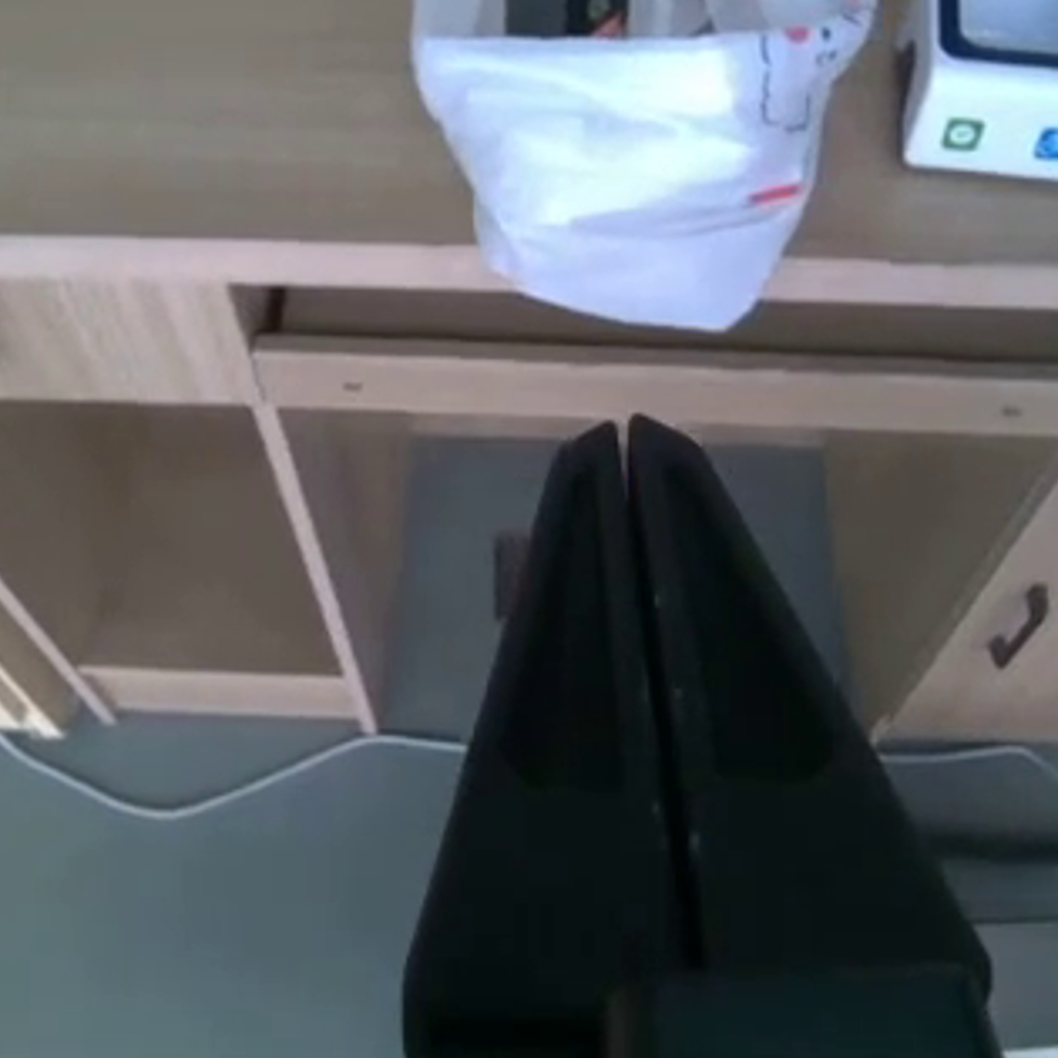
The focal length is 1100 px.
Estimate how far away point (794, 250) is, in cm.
53.7
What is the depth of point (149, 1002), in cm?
101.5
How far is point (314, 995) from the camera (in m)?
1.02
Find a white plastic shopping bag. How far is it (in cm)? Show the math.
Position in the image: (636, 146)
Edges: (428, 105), (824, 105)
Apparent size = 824 - 428 = 396 px
Real size ≈ 18.4 cm
Depth = focal length * real size / apparent size = 1100 * 18.4 / 396 = 51.1 cm
